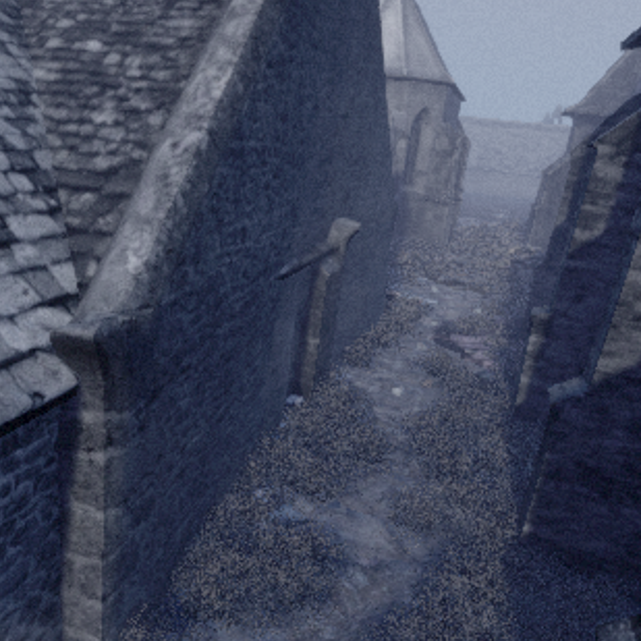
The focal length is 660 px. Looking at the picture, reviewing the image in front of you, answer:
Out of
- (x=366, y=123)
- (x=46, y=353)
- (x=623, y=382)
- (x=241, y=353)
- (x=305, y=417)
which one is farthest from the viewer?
(x=366, y=123)

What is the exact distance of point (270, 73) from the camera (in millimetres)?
7237

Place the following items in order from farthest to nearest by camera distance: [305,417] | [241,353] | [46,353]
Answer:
[305,417], [241,353], [46,353]

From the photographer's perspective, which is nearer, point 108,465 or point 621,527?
point 108,465

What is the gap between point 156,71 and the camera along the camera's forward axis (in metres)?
6.80

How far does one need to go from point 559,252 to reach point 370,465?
8.77 meters

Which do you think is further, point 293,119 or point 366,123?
point 366,123

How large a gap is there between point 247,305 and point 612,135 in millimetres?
6571

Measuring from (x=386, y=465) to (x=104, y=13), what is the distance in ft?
23.1

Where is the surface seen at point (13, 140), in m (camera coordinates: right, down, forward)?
(-2.82, -1.64, 5.92)

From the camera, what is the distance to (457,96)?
37.7 metres

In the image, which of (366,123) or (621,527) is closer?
(621,527)

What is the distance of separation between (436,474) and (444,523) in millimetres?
1198

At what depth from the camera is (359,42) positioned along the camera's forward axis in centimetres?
1152

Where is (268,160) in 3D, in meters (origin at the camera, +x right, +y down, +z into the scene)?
(-0.63, -1.83, 7.71)

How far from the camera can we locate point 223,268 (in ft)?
22.0

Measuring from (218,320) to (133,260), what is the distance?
186 cm

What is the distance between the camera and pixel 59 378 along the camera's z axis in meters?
4.52

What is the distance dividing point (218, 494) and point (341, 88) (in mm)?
6809

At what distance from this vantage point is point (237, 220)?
272 inches

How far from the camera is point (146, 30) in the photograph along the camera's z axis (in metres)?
7.20

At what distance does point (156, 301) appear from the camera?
515 cm

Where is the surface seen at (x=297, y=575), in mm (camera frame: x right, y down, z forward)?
(-261, 2672, 6823)
